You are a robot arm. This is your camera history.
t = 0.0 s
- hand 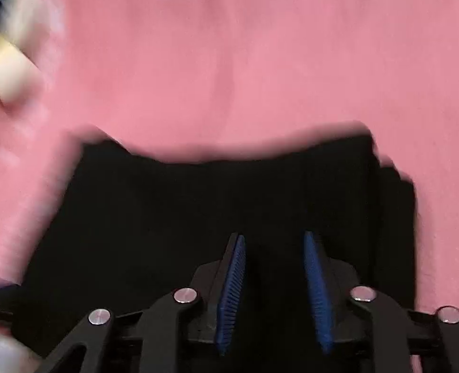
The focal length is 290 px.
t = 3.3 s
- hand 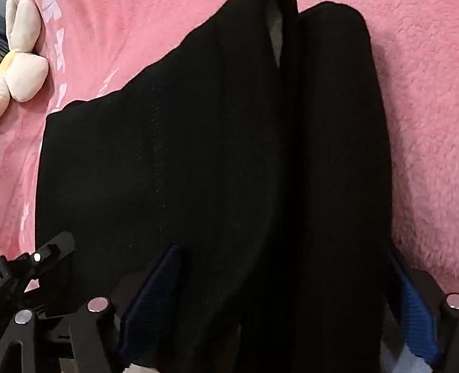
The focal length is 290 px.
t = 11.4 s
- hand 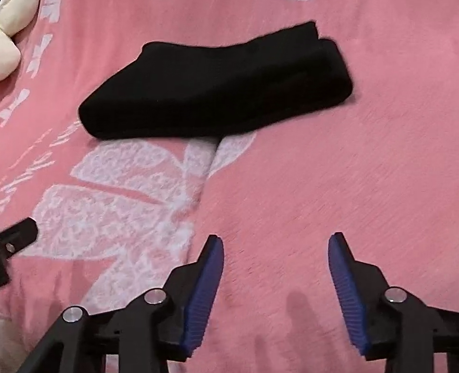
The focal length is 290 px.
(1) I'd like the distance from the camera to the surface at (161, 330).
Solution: Roughly 0.073m.
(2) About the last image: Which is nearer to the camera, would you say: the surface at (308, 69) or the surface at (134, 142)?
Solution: The surface at (308, 69).
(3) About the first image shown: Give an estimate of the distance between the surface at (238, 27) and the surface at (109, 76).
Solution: Roughly 0.253m.
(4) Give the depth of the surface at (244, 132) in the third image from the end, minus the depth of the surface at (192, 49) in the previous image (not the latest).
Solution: 0.165m.
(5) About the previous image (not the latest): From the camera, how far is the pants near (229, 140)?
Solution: Roughly 0.102m.
